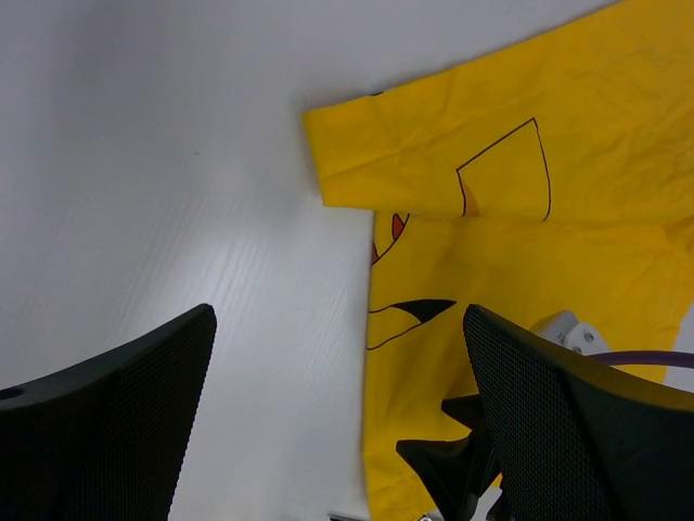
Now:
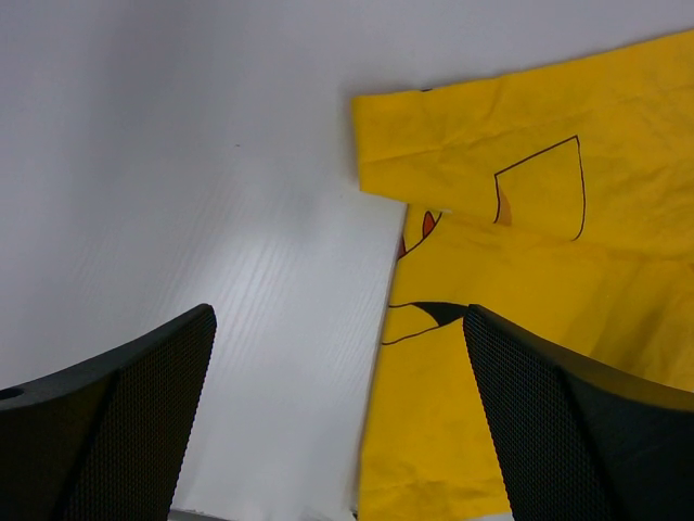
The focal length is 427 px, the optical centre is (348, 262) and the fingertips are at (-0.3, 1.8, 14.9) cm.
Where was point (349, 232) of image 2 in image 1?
[319, 242]
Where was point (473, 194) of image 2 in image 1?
[437, 192]
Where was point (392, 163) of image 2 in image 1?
[353, 171]
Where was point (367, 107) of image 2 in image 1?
[320, 121]
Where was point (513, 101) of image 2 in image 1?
[465, 92]
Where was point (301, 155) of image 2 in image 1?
[261, 167]
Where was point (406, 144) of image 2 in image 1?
[365, 151]
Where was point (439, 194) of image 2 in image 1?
[404, 197]
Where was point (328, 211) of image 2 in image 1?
[294, 222]
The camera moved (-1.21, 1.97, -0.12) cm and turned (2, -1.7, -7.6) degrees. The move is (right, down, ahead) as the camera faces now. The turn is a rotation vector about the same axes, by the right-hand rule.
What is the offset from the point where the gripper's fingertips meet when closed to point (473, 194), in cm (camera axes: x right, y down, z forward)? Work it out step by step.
Match in image 1: (437, 192)
Lens distortion: small
With the camera's turn undone = (437, 192) rotated by (-2, 1.7, 7.6) degrees = (457, 220)
Shift in y = 220 - 194 = 26 px
Pixels from centre = 220 - 262 = -42 px
Depth = (focal length * move down - pixels from centre * move ahead) / shift = (427 * 1.97 - (-42) * (-0.12)) / 26 = (841.19 - 5.04) / 26 = 836.15 / 26 = 32.2 cm
Right of the camera = (x - centre x) * depth / focal length = (473 - 348) * 32.2 / 427 = 9.4 cm
Down from the camera = (y - centre y) * depth / focal length = (194 - 262) * 32.2 / 427 = -5.1 cm
Offset = (right, down, depth) - fingertips = (9.4, -5.1, 32.2) - (-0.3, 1.8, 14.9) = (9.7, -6.9, 17.3) cm
Between the fingers? no
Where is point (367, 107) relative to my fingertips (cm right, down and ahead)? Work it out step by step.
Match in image 1: (320, 121)
Lens distortion: small
With the camera's turn undone = (320, 121) rotated by (-2, 1.7, 7.6) degrees = (351, 136)
Shift in y = 136 - 107 = 29 px
Pixels from centre = 136 - 262 = -126 px
Depth = (focal length * move down - pixels from centre * move ahead) / shift = (427 * 1.97 - (-126) * (-0.12)) / 29 = (841.19 - 15.12) / 29 = 826.07 / 29 = 28.5 cm
Right of the camera = (x - centre x) * depth / focal length = (367 - 348) * 28.5 / 427 = 1.3 cm
Down from the camera = (y - centre y) * depth / focal length = (107 - 262) * 28.5 / 427 = -10.3 cm
Offset = (right, down, depth) - fingertips = (1.3, -10.3, 28.5) - (-0.3, 1.8, 14.9) = (1.6, -12.1, 13.6) cm
Between the fingers? no
